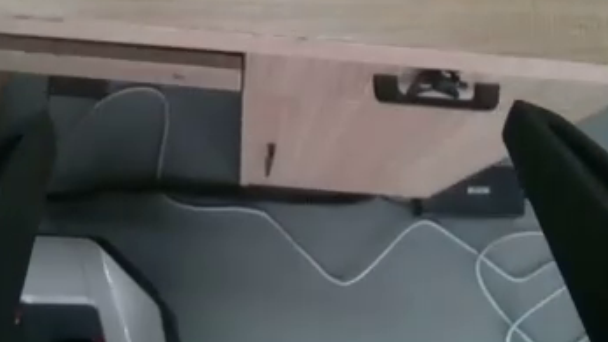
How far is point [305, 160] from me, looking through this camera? Its depth is about 87.3 cm.
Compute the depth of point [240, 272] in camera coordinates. Somewhere near 108.0 cm.
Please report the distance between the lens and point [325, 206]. Roughly 114.0 cm.
